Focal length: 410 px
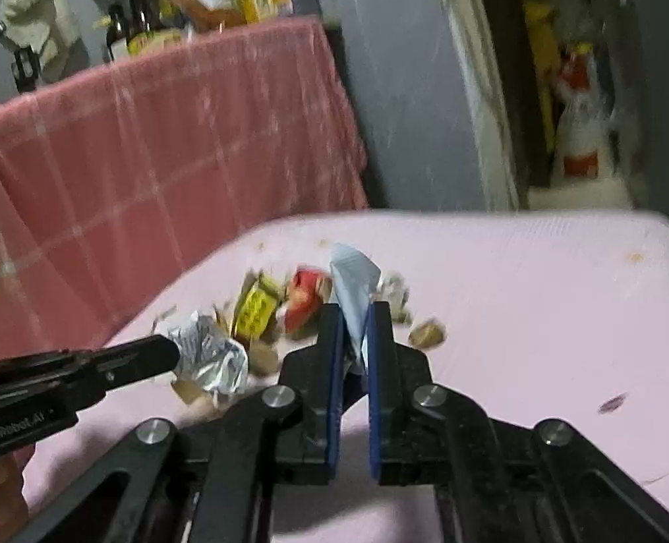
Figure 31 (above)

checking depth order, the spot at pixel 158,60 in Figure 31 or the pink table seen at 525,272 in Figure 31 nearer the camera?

The pink table seen at 525,272 in Figure 31

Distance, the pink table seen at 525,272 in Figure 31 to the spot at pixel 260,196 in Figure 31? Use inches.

14.7 in

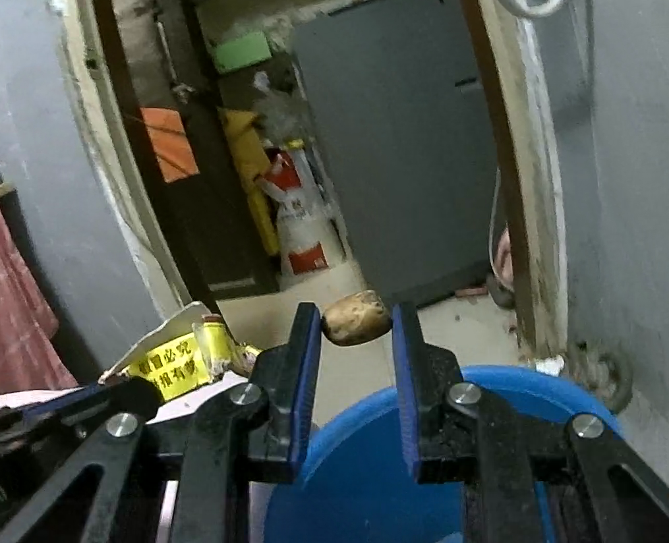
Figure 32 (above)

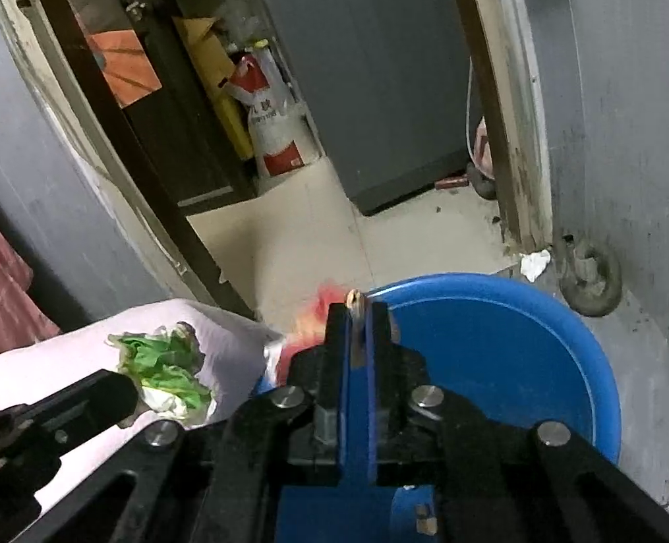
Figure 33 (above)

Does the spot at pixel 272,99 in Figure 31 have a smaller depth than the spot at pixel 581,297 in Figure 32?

Yep

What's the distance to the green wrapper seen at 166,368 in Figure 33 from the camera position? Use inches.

5.8 in

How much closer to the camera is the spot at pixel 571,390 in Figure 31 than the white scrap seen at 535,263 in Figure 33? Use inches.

24.8 in

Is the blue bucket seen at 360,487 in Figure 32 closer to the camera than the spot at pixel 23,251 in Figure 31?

Nope

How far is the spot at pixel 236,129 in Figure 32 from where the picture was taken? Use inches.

56.8 in

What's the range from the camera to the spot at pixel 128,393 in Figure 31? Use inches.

10.5 in

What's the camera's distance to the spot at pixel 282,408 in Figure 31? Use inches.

3.0 in

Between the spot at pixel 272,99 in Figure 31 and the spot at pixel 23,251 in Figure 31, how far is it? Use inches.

15.1 in

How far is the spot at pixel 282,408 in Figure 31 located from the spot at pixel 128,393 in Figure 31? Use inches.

9.7 in

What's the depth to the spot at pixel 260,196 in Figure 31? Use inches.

21.0 in

